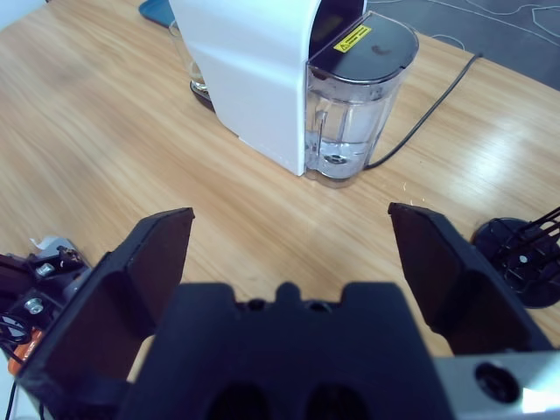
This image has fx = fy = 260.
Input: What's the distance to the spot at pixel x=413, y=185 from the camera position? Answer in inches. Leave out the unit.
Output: 14.2
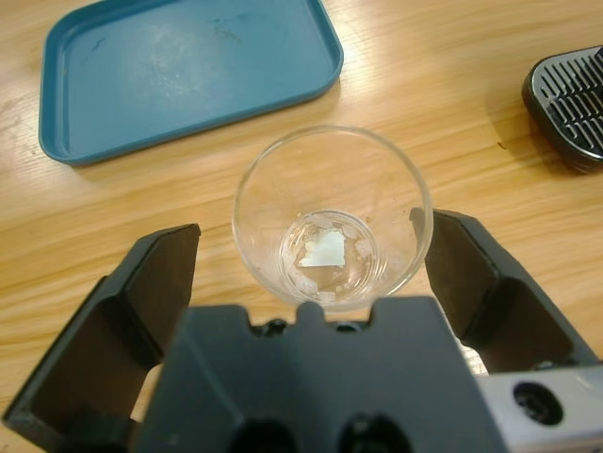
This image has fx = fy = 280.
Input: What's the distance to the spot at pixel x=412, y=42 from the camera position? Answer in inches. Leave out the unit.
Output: 8.9
